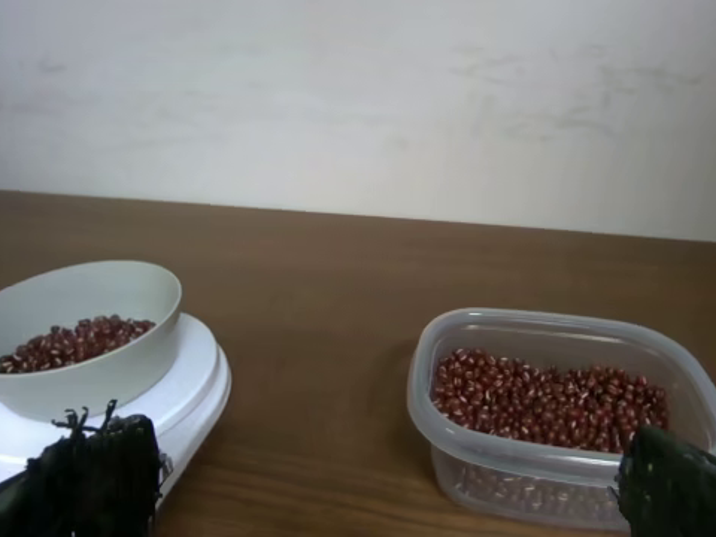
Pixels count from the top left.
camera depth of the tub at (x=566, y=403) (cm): 27.3
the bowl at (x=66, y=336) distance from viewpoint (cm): 33.2
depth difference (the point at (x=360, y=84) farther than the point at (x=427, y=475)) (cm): 28.1
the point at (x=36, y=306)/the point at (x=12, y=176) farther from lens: point at (x=12, y=176)
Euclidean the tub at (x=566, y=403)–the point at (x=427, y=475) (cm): 9.3
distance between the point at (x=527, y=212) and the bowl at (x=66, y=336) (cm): 49.5
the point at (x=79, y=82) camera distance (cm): 64.6
